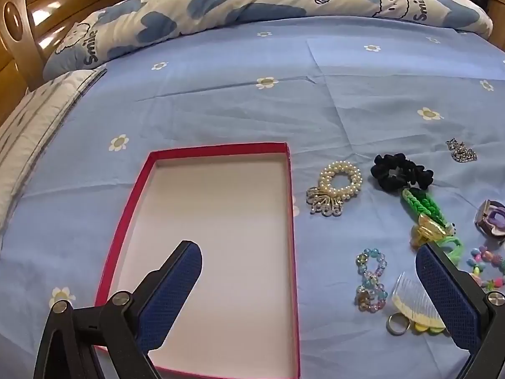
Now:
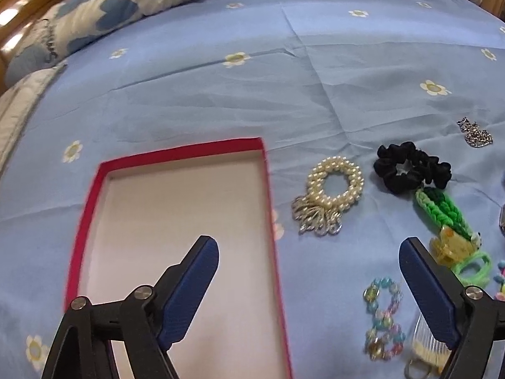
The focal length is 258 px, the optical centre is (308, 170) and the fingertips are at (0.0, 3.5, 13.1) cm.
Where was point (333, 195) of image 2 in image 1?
[338, 188]
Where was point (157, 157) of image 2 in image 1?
[199, 152]
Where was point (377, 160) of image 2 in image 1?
[374, 166]
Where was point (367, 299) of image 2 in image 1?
[358, 263]
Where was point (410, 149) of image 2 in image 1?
[401, 159]
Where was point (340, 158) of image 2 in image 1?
[345, 163]
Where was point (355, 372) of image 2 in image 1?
[346, 320]
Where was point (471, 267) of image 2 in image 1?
[445, 248]
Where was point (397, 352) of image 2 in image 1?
[381, 307]
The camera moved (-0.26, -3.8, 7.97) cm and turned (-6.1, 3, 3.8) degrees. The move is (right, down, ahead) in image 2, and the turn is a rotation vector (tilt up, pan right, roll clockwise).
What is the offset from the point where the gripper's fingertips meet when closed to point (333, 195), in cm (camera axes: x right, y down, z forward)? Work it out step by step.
Match in image 1: (338, 188)
Lens distortion: small
Corrected for the turn = (338, 188) rotated by (6.1, -3, -3.8) degrees = (325, 159)
Parallax in y = 159 - 195 = -36 px
Pixels from centre = 159 - 170 = -11 px
Depth = (focal length * move down - pixels from centre * move ahead) / parallax = (258 * (-3.8) - (-11) * 7.97) / (-36) = (-980.4 - (-87.67)) / (-36) = -892.73 / (-36) = 24.8 cm
Right of the camera = (x - centre x) * depth / focal length = (333 - 308) * 24.8 / 258 = 2.4 cm
Down from the camera = (y - centre y) * depth / focal length = (195 - 170) * 24.8 / 258 = 2.4 cm
From the fingertips = (right, down, depth) - fingertips = (2.4, 2.4, 24.8) - (0.0, 3.5, 13.1) = (2.4, -1.1, 11.7) cm
If I closed now, would that point be between the fingertips? no
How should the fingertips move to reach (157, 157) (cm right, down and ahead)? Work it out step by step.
Match in image 1: (199, 152)
Lens distortion: noticeable, but triangulation still works here
Corrected for the turn = (199, 152) rotated by (6.1, -3, -3.8) degrees = (179, 131)
Parallax in y = 131 - 157 = -26 px
Pixels from centre = 131 - 170 = -39 px
Depth = (focal length * move down - pixels from centre * move ahead) / parallax = (258 * (-3.8) - (-39) * 7.97) / (-26) = (-980.4 - (-310.83)) / (-26) = -669.57 / (-26) = 25.8 cm
Right of the camera ≈ -17.3 cm
Down from the camera ≈ -1.5 cm
From the fingertips = (right, down, depth) - fingertips = (-17.3, -1.5, 25.8) - (0.0, 3.5, 13.1) = (-17.3, -5.0, 12.7) cm
If I closed now, would that point be between the fingertips? no
